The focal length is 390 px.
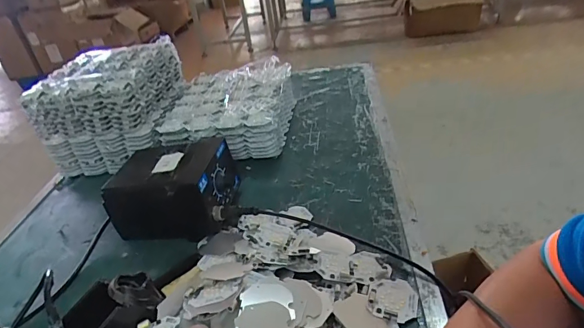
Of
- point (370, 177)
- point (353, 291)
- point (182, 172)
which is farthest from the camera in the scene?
point (370, 177)

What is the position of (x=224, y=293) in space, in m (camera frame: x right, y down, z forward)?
(-0.060, 0.117, 0.354)

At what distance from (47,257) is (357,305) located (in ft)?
1.365

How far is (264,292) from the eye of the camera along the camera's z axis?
0.355m

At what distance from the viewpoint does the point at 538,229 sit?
1.470 m

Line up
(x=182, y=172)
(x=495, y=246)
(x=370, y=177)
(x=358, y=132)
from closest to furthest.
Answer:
1. (x=182, y=172)
2. (x=370, y=177)
3. (x=358, y=132)
4. (x=495, y=246)

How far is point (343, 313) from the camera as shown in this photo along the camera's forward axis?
14.61 inches

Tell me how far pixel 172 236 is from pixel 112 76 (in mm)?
289

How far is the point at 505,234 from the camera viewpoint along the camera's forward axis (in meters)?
1.462

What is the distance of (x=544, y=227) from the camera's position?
148.6cm

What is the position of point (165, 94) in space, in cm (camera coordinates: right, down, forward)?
(-23.1, -12.7, 72.0)

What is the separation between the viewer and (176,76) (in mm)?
758

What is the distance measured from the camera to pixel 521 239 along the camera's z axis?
4.714 feet

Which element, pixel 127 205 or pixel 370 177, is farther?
pixel 370 177

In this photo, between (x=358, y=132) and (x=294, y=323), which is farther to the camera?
(x=358, y=132)

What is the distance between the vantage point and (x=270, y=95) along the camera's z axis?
65.2cm

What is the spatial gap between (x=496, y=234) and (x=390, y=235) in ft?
3.950

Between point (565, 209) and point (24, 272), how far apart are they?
1749mm

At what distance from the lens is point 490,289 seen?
32.5 centimetres

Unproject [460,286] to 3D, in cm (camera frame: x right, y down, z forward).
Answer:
(44.1, 32.0, 103.5)

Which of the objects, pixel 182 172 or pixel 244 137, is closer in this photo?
pixel 182 172

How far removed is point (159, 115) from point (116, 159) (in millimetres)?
103

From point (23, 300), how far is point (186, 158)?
0.252 meters
